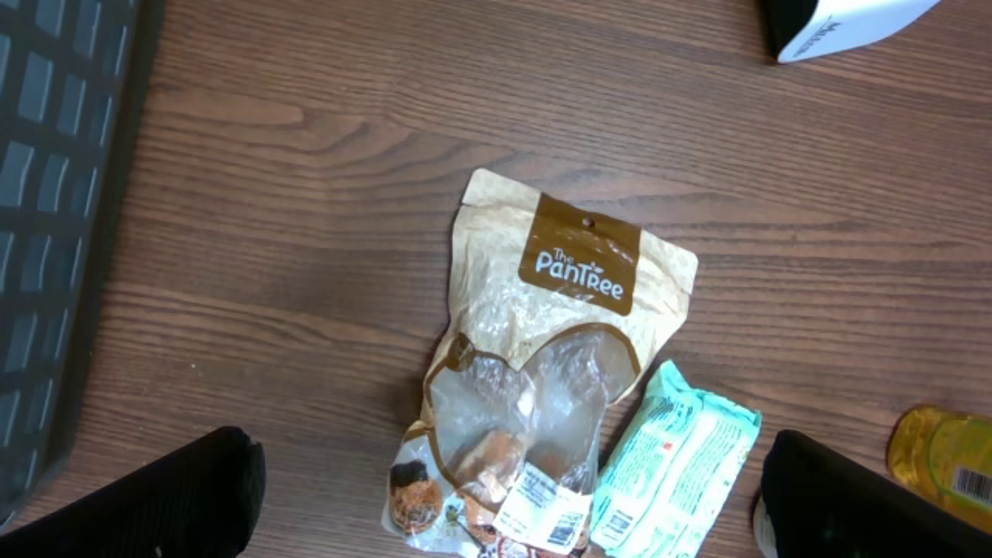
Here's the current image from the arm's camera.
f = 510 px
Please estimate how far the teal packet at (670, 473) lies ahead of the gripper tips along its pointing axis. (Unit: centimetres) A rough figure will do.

Around 15 centimetres to go.

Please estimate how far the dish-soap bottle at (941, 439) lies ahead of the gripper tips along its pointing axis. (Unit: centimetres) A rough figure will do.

Around 17 centimetres to go.

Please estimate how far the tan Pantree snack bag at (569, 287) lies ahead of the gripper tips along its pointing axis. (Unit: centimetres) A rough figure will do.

Around 18 centimetres to go.

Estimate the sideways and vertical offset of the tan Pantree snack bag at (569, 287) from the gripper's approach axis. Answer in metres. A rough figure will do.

The gripper should go 0.04 metres right and 0.06 metres down.

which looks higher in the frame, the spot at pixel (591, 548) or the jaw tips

The jaw tips are higher in the frame.

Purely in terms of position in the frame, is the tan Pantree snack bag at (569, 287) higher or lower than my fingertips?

In the frame, the tan Pantree snack bag at (569, 287) appears higher than the fingertips.

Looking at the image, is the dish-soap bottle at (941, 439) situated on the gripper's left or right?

I'd say right.

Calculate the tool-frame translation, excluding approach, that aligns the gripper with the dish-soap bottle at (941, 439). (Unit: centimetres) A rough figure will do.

The sideways and vertical offset from the gripper's axis to the dish-soap bottle at (941, 439) is 28 centimetres right and 15 centimetres down.

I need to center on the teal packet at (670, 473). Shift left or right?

Right.

